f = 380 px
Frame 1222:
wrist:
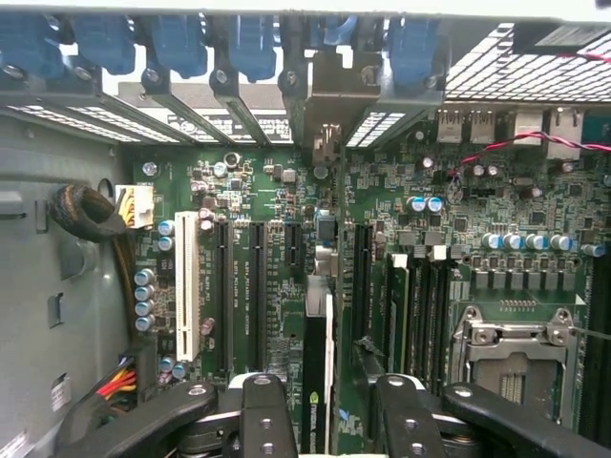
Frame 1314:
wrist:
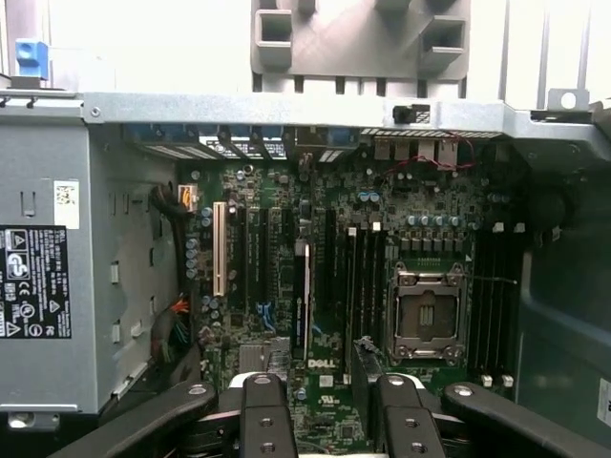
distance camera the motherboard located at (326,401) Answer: I'd say 369 mm.
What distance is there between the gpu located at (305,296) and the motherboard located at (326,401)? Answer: I'd say 148 mm.
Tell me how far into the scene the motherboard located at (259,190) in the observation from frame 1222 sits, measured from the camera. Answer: The camera is 221 mm from the motherboard located at (259,190) in the observation from frame 1222.
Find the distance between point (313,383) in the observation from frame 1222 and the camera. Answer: Point (313,383) in the observation from frame 1222 sits about 151 mm away.
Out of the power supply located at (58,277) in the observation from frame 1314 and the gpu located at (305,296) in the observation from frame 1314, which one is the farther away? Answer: The gpu, I'd say.
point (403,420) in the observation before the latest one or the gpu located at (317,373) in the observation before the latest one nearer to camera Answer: Should be point (403,420) in the observation before the latest one.
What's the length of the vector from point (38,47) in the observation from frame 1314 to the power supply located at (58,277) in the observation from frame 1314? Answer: Around 125 mm.
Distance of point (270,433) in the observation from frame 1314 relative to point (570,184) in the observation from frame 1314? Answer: That's roughly 321 mm.
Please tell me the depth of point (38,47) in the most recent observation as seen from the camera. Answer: Estimated at 200 mm.
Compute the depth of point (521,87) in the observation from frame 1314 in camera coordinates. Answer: It's roughly 366 mm from the lens.
